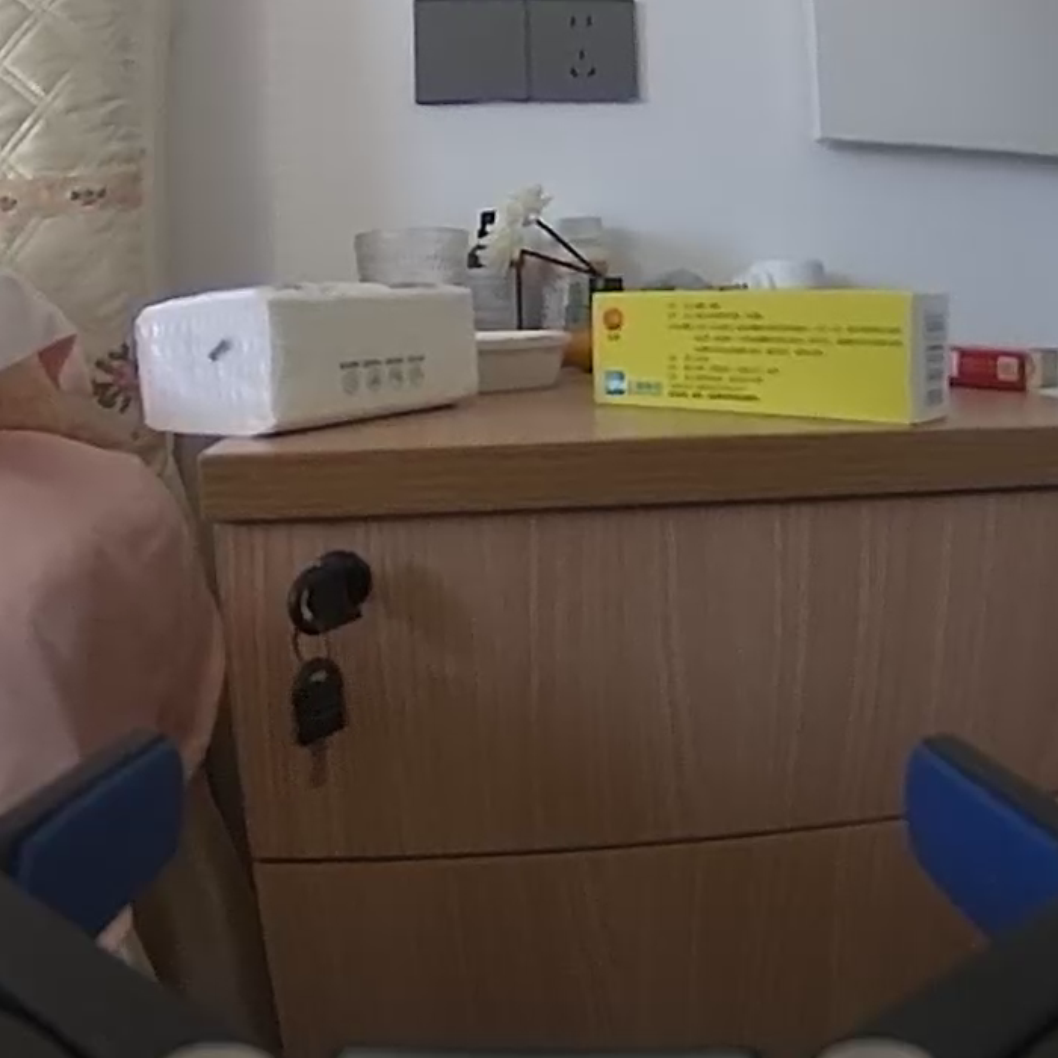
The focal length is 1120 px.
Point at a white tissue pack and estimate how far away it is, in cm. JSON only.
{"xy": [283, 355], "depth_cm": 43.3}
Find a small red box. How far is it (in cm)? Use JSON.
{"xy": [998, 369], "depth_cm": 57.0}
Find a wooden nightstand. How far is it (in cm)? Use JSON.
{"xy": [644, 662], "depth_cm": 43.3}
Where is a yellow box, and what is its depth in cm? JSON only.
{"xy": [821, 355], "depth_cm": 44.4}
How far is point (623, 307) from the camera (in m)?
0.510
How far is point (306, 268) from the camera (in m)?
0.829
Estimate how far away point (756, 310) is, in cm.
46.3
